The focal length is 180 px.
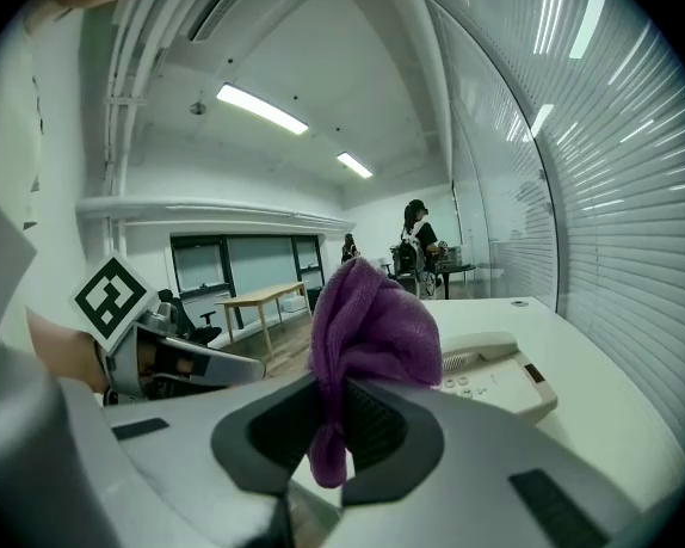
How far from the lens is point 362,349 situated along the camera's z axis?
0.099 meters

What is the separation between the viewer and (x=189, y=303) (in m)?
2.189

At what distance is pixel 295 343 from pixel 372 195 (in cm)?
418.6

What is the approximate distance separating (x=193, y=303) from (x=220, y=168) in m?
2.217

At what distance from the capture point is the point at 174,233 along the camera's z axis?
1912 mm

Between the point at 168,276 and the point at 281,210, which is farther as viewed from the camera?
the point at 281,210

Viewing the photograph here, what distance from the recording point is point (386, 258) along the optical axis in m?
4.758

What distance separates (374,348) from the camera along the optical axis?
3.96 inches

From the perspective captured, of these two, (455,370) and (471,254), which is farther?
(471,254)

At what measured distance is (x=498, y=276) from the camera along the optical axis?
1120mm

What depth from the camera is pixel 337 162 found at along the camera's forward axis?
3856 millimetres

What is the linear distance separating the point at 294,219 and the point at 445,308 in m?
3.552

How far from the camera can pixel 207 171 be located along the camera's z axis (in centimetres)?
217.5

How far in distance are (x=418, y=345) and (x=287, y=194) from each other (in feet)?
13.146

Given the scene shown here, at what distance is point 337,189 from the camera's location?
5.010m

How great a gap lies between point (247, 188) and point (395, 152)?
342.0 centimetres

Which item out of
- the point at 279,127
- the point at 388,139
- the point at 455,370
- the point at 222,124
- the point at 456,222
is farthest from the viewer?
the point at 456,222

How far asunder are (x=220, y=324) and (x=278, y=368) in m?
1.621

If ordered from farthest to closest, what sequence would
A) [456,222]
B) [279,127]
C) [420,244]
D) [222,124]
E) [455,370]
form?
[456,222], [279,127], [222,124], [420,244], [455,370]

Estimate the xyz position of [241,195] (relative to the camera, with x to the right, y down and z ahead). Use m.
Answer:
(-1.708, -1.366, 2.693)

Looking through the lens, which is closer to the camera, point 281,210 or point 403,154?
point 281,210

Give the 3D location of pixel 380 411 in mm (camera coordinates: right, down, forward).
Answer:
(18, 61, 68)

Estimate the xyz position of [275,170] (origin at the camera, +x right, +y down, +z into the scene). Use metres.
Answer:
(-1.351, -2.139, 3.263)
